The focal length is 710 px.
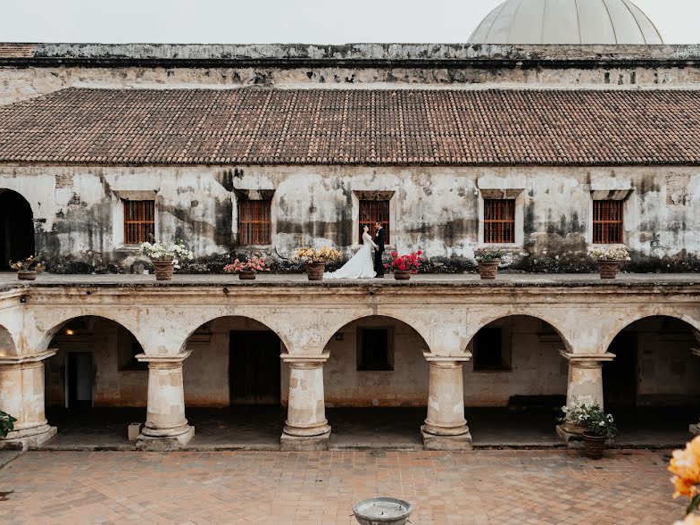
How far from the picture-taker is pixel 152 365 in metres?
18.0

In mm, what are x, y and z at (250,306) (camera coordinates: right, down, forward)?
(-2452, 1090, 17583)

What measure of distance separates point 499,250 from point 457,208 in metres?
1.68

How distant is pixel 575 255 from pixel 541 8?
1326cm

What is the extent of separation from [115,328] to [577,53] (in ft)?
58.4

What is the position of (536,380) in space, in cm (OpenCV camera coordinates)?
(561, 356, 2126)

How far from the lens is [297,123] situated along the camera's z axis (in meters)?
21.7

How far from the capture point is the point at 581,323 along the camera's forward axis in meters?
17.5

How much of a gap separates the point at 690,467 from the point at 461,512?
10362mm

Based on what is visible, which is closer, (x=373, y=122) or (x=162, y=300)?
(x=162, y=300)

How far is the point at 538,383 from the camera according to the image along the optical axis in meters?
21.2

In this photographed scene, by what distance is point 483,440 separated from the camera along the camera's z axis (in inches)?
707

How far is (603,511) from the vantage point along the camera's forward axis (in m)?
13.9

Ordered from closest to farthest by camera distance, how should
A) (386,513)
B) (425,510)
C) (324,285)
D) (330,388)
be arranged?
(386,513)
(425,510)
(324,285)
(330,388)

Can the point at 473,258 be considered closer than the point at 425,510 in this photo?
No

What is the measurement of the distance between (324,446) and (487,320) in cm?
513

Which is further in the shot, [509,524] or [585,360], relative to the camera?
[585,360]

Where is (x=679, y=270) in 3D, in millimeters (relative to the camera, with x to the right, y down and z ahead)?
(9322, 240, 19849)

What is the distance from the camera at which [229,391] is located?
21583 mm

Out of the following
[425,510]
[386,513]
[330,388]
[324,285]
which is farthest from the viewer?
[330,388]

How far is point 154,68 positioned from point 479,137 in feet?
37.2

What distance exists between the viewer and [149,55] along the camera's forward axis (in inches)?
948

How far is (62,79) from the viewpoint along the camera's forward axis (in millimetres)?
24316
